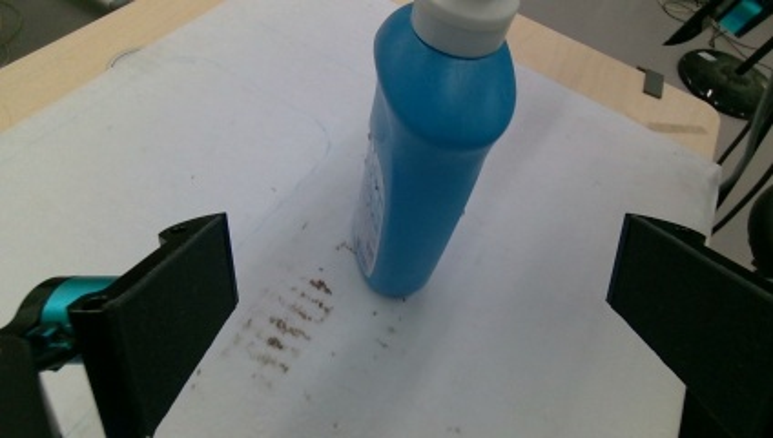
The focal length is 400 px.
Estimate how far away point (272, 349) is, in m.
0.239
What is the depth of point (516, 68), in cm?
40.3
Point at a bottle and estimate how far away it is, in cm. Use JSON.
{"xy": [443, 101], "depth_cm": 13.1}
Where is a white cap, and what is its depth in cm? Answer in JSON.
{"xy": [462, 26], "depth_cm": 11.7}
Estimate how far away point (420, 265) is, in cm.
22.4
